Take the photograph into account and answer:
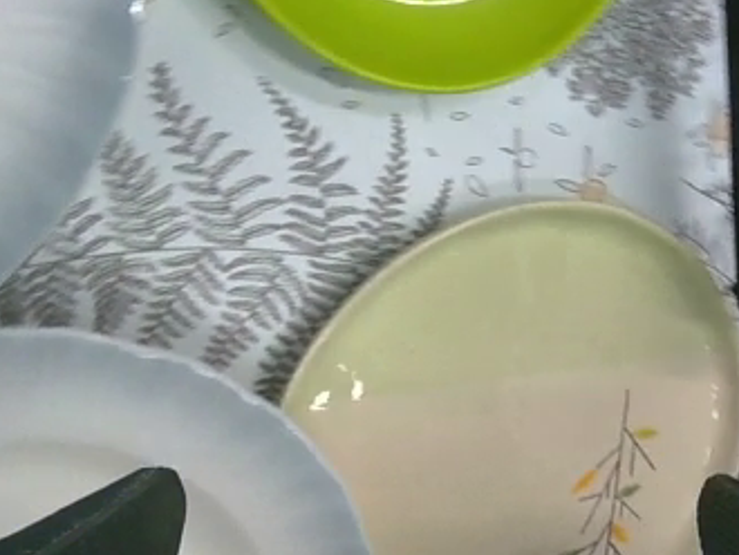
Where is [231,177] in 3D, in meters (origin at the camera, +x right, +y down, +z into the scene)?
(-0.040, -0.028, 0.266)

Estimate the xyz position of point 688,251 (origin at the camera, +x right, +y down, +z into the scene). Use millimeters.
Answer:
(119, -10, 322)

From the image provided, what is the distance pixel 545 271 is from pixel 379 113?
81mm

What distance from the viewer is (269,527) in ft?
0.841

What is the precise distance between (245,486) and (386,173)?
107 millimetres

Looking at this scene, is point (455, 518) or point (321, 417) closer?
point (321, 417)

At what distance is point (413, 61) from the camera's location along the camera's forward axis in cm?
26.5

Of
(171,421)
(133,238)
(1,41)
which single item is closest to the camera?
(1,41)

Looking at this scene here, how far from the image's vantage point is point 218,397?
0.237 m

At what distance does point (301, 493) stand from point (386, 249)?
0.277 feet

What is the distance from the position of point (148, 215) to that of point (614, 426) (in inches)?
7.55

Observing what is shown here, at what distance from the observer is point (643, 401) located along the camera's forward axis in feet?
1.111

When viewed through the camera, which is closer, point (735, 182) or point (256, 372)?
point (256, 372)

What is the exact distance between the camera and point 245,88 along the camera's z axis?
26.2cm

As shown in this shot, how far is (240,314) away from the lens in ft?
0.907

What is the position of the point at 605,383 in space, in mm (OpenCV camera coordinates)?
(91, 41, 330)

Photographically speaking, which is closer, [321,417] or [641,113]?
[321,417]

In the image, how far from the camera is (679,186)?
1.078 ft

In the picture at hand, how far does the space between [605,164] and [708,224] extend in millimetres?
58

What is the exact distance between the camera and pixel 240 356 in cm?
27.9

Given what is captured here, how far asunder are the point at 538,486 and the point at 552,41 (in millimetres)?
161

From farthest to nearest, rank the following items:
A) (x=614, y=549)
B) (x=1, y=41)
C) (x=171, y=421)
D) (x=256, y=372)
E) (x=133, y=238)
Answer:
(x=614, y=549) → (x=256, y=372) → (x=133, y=238) → (x=171, y=421) → (x=1, y=41)

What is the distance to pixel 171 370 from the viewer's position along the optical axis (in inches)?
9.08
